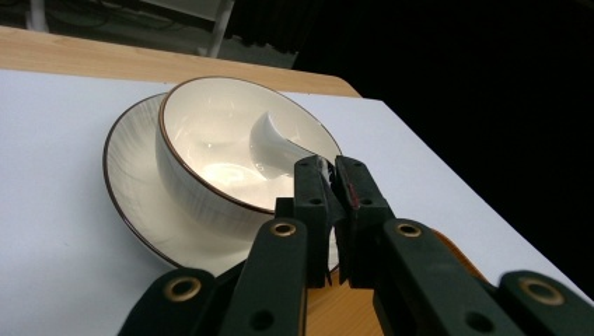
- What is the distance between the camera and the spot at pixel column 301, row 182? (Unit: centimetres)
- 9.2 centimetres
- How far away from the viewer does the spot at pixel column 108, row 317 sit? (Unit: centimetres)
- 13.6 centimetres
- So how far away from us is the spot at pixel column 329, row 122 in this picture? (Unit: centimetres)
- 35.7 centimetres
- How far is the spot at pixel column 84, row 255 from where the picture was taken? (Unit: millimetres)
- 146 millimetres
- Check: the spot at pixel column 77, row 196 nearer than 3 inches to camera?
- nope
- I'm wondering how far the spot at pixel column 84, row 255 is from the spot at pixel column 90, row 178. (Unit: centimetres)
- 4.6 centimetres
